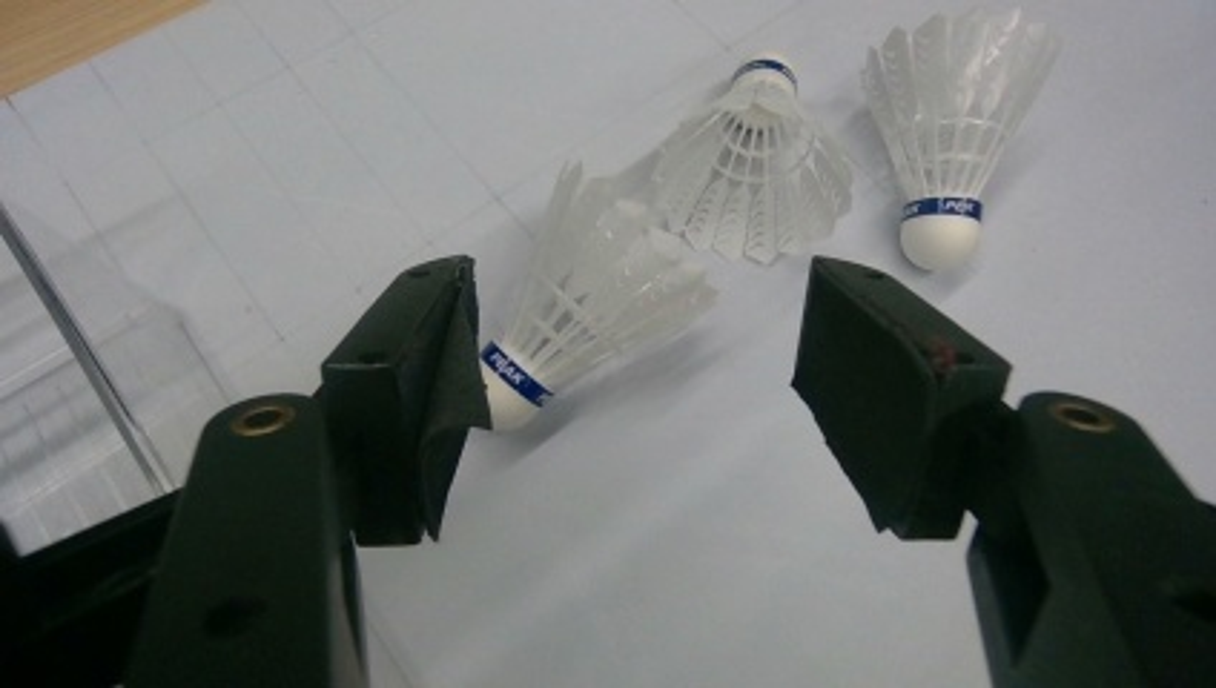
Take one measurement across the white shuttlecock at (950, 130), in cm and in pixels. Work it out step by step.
Physical span ≈ 5.0 cm
Edges: (866, 95), (998, 150)
Apparent span = sqrt((998 - 866)^2 + (150 - 95)^2) = 143 px
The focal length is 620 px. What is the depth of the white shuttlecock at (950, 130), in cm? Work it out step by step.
Depth = focal length * physical span / apparent span = 620 * 5.0 / 143 = 21.7 cm
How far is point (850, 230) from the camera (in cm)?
23.8
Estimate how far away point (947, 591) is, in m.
0.194
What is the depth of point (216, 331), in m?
0.213
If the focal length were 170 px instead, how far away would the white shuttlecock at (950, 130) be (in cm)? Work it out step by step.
Depth = focal length * physical span / apparent span = 170 * 5.0 / 143 = 5.9 cm
